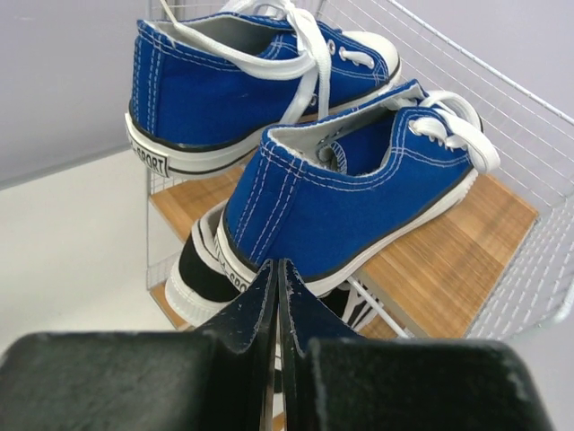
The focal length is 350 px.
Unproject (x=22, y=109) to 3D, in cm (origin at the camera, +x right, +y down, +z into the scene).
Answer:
(-45.8, -18.8, 60.2)

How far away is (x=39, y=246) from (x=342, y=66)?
0.57 meters

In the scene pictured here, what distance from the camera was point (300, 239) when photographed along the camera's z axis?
0.17m

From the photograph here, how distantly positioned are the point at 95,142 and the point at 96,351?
2.732 ft

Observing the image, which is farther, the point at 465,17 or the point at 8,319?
the point at 8,319

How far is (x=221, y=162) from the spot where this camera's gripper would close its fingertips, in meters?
0.08

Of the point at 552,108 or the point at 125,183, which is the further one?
the point at 125,183

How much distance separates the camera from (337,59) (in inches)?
9.61

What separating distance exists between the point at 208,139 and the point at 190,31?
0.172 ft

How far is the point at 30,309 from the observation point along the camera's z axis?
0.51 meters

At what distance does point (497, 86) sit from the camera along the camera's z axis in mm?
293

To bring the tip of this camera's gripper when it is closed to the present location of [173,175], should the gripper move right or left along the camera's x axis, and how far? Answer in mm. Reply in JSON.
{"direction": "left", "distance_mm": 62}

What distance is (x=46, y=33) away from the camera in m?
0.55

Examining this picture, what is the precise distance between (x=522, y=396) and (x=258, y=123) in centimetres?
19.1

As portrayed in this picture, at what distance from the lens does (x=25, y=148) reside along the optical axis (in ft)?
2.14

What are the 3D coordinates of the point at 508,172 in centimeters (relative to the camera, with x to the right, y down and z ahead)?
(19.9, -4.1, 31.2)

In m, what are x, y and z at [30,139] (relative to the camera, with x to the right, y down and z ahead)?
(-0.478, -0.147, 0.648)

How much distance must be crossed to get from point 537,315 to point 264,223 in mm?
126

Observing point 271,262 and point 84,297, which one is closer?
point 271,262

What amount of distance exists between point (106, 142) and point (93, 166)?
9.3cm

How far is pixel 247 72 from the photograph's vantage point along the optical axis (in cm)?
17.0

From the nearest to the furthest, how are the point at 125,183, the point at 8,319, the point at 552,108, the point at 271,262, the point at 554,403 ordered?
the point at 271,262 < the point at 552,108 < the point at 554,403 < the point at 8,319 < the point at 125,183

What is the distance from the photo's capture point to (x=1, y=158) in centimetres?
63.3

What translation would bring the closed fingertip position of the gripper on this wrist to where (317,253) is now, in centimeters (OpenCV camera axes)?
(1.8, -0.3, 2.4)

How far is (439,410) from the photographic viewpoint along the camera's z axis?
0.099 feet

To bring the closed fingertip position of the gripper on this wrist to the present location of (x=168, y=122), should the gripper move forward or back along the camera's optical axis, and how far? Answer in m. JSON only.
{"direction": "forward", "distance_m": 0.032}

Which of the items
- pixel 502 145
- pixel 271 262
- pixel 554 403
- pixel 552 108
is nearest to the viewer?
pixel 271 262
